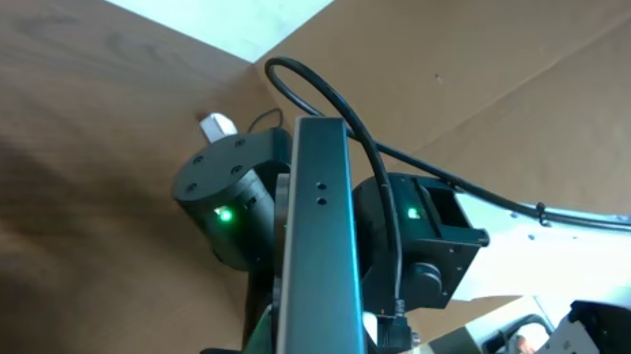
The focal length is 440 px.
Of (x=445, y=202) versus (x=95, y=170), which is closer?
(x=445, y=202)

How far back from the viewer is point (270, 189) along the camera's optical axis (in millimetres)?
242

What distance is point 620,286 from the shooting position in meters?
0.298

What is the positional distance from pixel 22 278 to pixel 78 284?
44 mm

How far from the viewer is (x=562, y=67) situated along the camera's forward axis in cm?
86.3

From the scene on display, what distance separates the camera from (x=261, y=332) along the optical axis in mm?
83

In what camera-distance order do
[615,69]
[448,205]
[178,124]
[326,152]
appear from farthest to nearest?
[615,69] → [178,124] → [448,205] → [326,152]

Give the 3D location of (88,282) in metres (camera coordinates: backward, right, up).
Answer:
(-0.369, -0.189, -0.088)

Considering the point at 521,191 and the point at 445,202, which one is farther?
the point at 521,191

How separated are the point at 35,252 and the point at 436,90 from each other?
0.807m

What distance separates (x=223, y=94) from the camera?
870 mm

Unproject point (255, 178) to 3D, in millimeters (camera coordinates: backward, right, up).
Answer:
(-236, -32, -1)

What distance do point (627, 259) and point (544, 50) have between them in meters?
0.711

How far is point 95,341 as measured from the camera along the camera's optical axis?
1.135 ft

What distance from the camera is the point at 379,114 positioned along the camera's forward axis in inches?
38.90

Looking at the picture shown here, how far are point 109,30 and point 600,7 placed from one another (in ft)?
2.887

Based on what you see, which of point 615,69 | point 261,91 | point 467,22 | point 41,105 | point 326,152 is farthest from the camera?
point 261,91

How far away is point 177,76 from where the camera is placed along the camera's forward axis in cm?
73.3

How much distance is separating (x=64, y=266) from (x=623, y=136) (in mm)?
928

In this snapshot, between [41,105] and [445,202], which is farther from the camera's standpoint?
[41,105]

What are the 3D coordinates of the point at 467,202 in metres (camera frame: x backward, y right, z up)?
(-0.292, 0.101, -0.017)

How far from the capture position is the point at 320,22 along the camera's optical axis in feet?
3.552

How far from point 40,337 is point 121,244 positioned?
125mm
